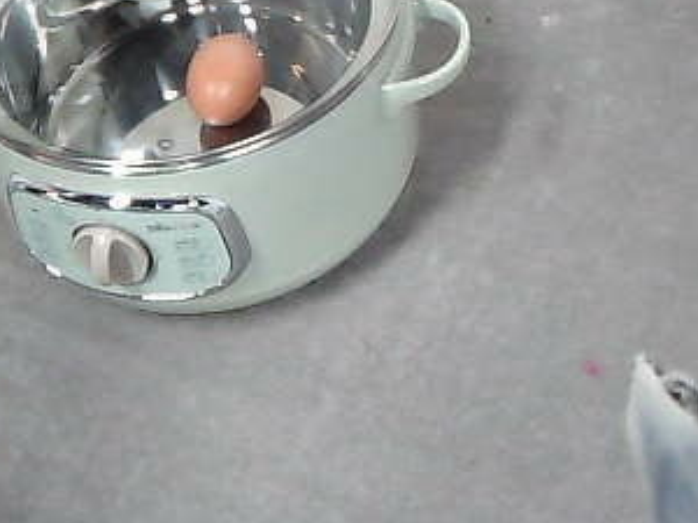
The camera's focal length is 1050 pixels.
**In the camera view, does sliding the lid away from the egg located at (226,70) mean moving it right or left?
A) right
B) left**
B

**If a caption for this image read 'the lid is on the left, the egg located at (226,70) is on the right', would the caption contain an error?
A) no
B) yes**
A

